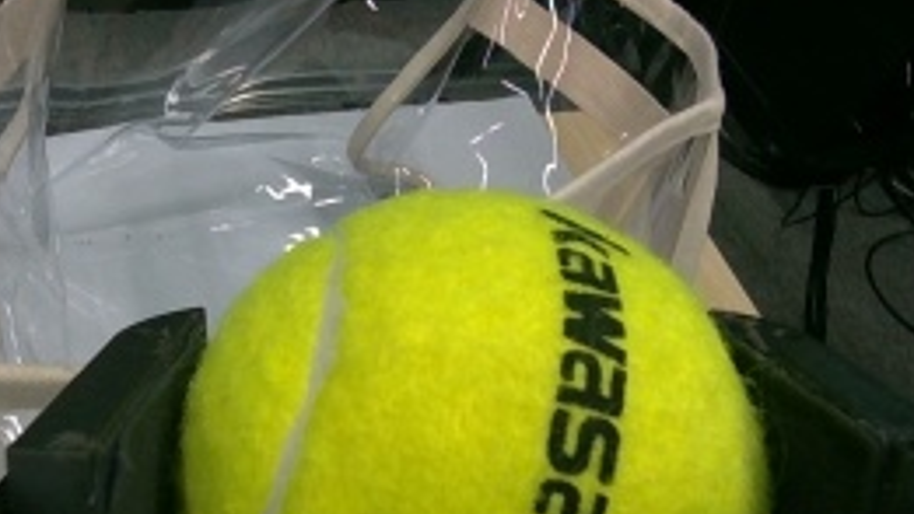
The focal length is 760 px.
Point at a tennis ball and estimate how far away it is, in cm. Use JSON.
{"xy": [478, 498], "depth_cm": 6.5}
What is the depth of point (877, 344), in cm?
140.7
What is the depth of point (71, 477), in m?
0.066
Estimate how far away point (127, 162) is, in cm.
39.8
